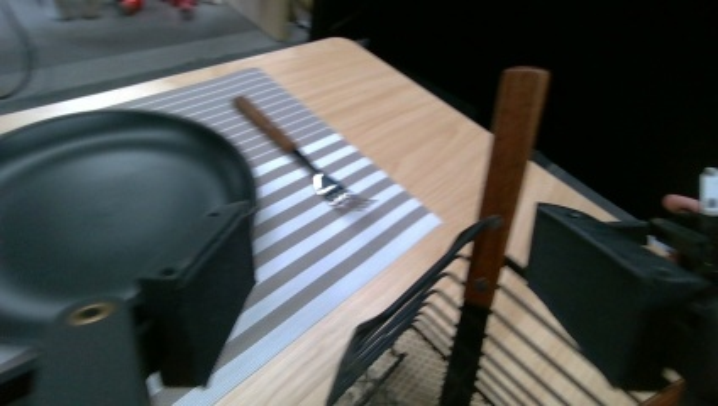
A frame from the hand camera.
Measured from the camera, the closer of the point at (376, 100) and the point at (417, 362) is the point at (417, 362).
Measured from the camera, the closer of the point at (34, 146) and the point at (132, 63) is the point at (34, 146).
Measured from the camera, the closer of the point at (508, 344) and the point at (176, 43) is the point at (508, 344).
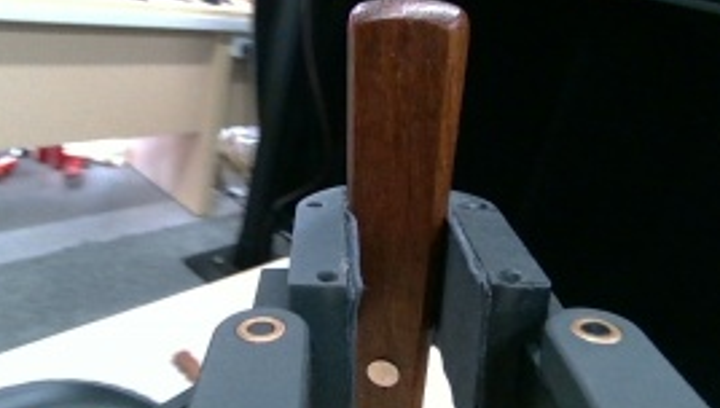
Measured from the camera, the closer of the point at (611, 344) and the point at (221, 218) is the point at (611, 344).
Measured from the camera, the closer of the point at (654, 199) and the point at (264, 76) is the point at (654, 199).
Measured from the camera, the closer of the point at (595, 210) and the point at (92, 130) is the point at (595, 210).
